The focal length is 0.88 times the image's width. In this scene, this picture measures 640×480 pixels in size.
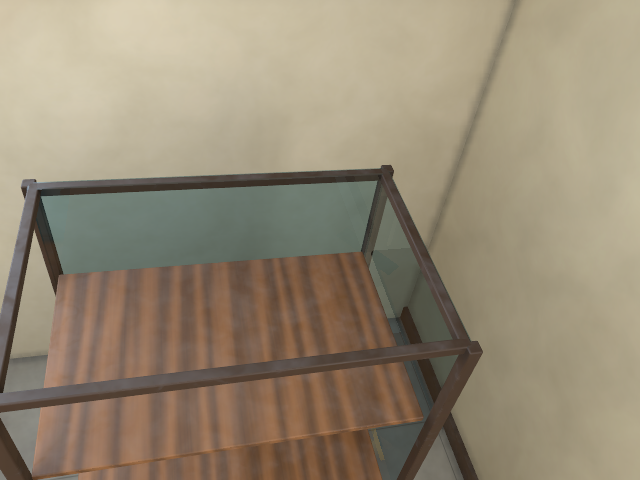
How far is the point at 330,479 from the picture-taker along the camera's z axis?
1.186 meters

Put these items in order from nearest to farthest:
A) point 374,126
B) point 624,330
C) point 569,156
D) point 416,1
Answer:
point 624,330
point 569,156
point 416,1
point 374,126

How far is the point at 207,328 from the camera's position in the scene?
1.034 m

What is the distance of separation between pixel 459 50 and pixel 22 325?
6.321ft

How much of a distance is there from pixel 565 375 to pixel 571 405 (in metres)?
0.082

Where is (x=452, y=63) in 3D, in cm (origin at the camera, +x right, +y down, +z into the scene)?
(42.6, -56.8, 182.5)

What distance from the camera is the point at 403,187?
85.28 inches

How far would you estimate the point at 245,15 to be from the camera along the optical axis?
1.571 m

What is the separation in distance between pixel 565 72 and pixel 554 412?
96.8 cm

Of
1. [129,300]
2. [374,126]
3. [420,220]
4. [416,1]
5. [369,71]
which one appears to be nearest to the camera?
[129,300]

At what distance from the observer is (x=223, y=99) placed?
173.9 centimetres

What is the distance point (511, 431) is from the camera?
190.4cm

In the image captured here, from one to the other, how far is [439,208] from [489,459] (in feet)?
3.157

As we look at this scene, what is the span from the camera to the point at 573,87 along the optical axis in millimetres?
1495

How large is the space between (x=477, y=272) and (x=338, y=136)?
2.302 ft

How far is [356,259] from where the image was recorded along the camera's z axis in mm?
1205

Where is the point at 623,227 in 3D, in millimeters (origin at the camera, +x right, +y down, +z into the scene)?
(727, -30, 1359)

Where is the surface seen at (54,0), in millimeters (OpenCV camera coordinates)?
(-674, -608, 1440)

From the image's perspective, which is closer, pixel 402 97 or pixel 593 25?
pixel 593 25

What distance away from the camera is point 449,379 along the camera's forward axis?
875 mm

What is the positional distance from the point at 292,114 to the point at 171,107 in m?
0.378

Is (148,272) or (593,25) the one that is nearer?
(148,272)

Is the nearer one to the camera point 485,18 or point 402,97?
point 485,18
